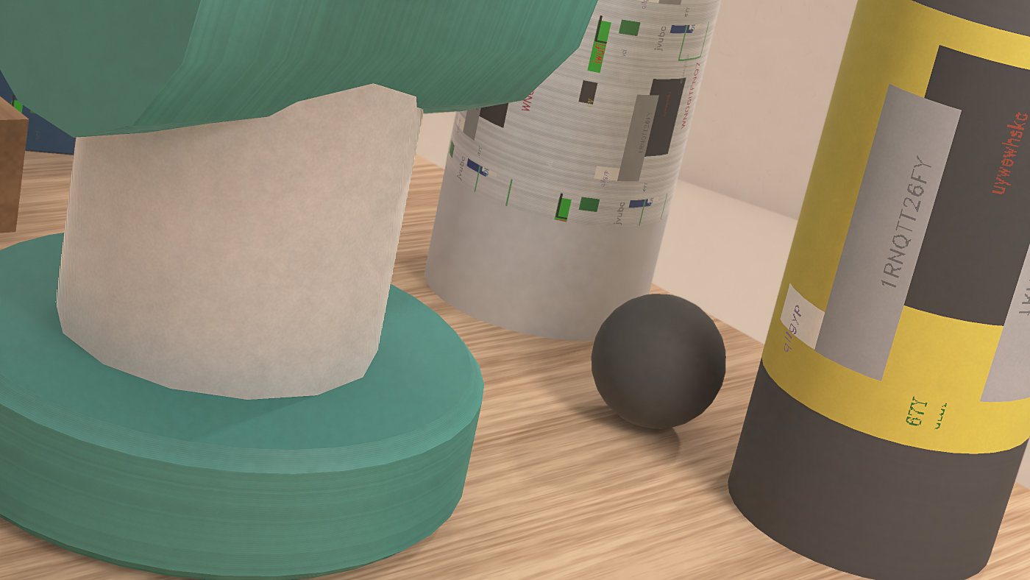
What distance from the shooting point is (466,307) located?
2.073 feet

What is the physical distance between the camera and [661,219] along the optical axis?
635 millimetres

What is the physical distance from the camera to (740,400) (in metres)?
0.61

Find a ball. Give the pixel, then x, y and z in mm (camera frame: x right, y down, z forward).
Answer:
[658,361], at (41, 20, 556)

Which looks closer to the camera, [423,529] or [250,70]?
[250,70]

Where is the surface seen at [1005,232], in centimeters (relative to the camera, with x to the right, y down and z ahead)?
(12.1, -1.4, 48.2)

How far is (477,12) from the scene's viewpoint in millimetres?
444

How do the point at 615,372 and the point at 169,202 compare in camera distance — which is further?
the point at 615,372

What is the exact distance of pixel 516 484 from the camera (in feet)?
1.73

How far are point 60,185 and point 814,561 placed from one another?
297mm

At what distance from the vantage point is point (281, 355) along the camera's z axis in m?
0.46

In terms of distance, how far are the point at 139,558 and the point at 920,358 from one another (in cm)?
20.0

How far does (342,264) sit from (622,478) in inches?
4.89

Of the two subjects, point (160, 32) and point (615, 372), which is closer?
point (160, 32)

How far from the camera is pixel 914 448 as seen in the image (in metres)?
0.50

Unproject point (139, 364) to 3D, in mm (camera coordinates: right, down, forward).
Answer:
(-89, 18, 461)

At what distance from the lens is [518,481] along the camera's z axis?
0.53 metres

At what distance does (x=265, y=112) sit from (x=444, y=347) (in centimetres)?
10.4
